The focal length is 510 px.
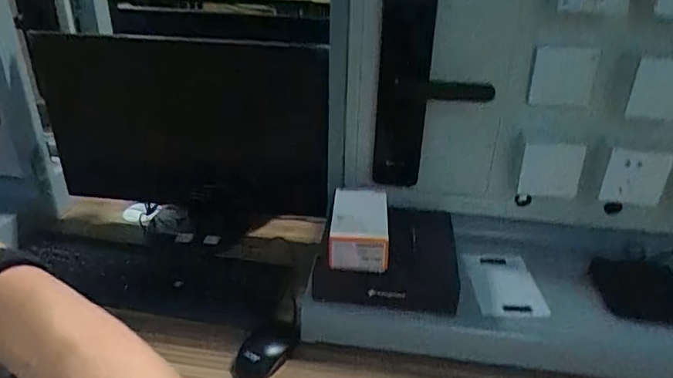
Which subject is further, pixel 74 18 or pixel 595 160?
pixel 74 18

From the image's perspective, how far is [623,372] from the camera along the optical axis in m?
0.672

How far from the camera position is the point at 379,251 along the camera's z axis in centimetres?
68.0

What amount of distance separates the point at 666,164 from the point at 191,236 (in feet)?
2.515

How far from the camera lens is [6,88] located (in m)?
0.846

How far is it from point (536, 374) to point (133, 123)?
89.4cm

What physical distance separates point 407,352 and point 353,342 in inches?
3.03

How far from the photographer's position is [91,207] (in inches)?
38.69

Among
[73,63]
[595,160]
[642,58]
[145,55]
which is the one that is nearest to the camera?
[642,58]

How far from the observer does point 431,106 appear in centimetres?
76.7

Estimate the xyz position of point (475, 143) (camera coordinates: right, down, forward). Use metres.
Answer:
(0.222, -0.073, 0.810)

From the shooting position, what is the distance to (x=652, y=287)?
0.818 meters

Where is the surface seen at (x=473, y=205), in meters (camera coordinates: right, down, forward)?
(0.231, 0.028, 0.858)

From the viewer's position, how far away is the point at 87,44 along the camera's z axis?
102.4 cm

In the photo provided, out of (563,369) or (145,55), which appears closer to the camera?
(563,369)

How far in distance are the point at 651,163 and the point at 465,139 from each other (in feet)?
0.858

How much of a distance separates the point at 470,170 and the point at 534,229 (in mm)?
149

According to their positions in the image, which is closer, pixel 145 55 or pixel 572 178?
pixel 572 178

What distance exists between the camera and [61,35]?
1066 millimetres

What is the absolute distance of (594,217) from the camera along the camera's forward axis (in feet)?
2.657

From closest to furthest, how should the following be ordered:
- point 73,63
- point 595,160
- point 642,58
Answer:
point 642,58
point 595,160
point 73,63

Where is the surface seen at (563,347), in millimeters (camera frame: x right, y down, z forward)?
(306, 214, 687)

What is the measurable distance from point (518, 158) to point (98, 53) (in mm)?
828
